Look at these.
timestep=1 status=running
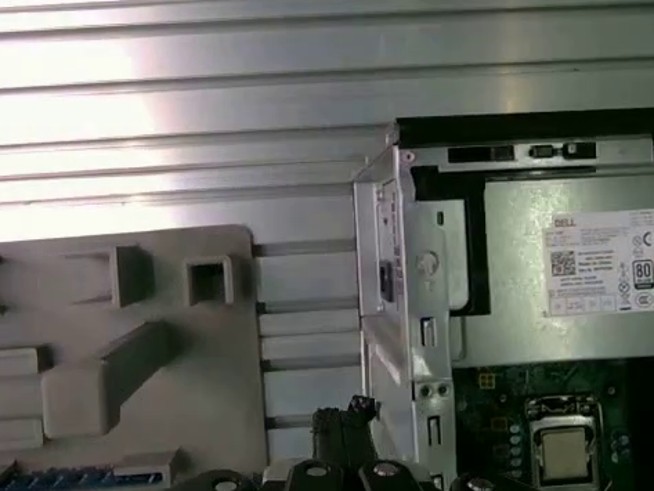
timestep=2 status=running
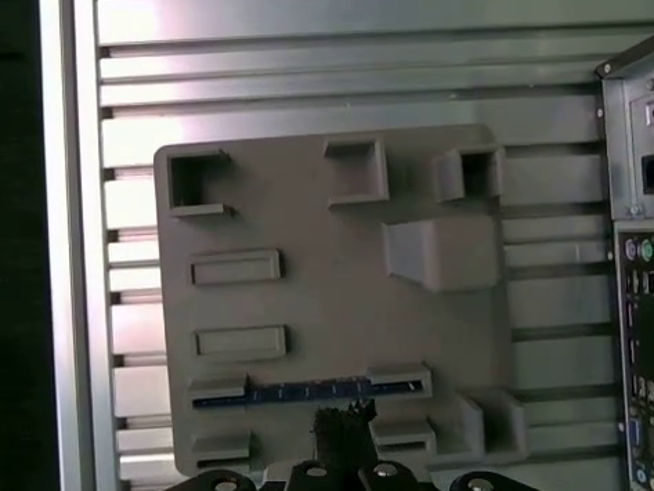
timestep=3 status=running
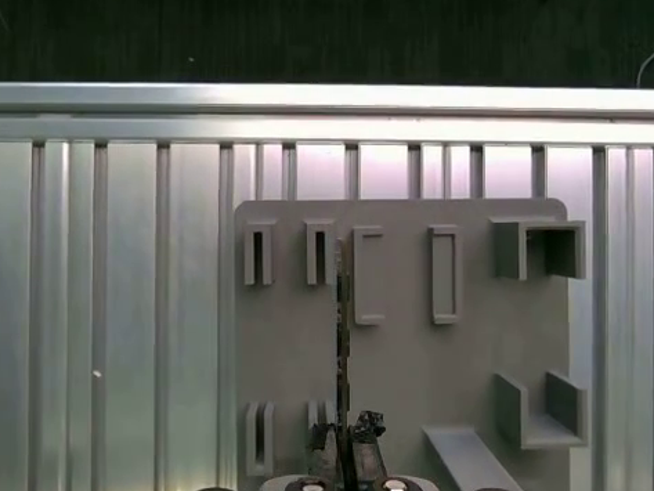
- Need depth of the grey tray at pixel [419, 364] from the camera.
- 0.345 m
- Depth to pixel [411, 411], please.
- 0.345 m
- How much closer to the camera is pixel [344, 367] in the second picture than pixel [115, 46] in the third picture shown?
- 0.792 m
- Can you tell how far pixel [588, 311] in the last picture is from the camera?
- 0.355 m
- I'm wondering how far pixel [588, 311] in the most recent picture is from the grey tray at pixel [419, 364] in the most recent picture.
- 0.114 m
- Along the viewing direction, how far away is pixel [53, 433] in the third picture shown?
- 0.342 m
